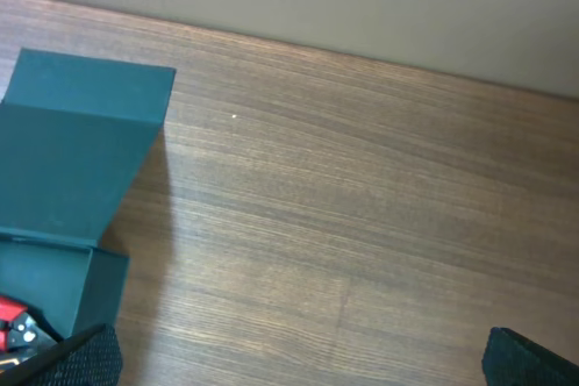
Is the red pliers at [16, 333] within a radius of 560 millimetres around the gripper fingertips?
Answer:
yes
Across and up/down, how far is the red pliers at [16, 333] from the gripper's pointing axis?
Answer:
298 millimetres left, 209 millimetres down
